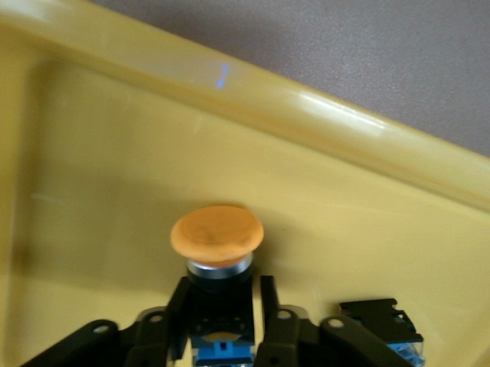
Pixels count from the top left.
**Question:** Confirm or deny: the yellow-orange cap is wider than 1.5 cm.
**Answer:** Yes

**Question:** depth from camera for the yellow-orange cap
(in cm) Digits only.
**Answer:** 11.8

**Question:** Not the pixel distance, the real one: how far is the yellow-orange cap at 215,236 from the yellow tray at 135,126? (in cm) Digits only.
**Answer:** 5.9

